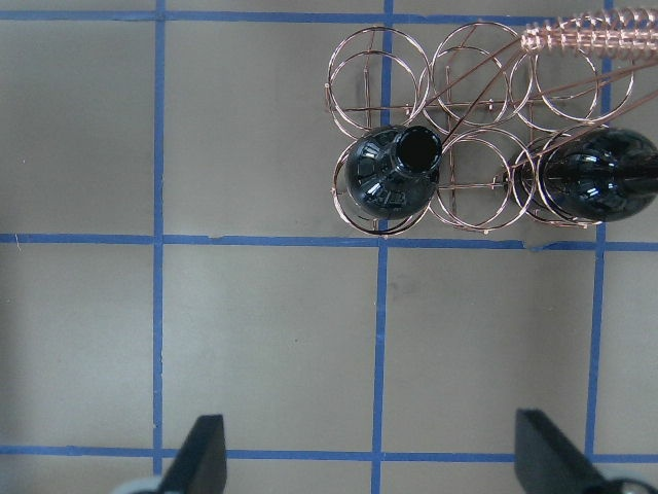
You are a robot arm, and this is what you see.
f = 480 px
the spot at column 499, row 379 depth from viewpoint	52.1 cm
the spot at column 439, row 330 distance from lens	51.8 cm
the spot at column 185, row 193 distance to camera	51.0 cm
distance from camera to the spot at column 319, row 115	50.5 cm
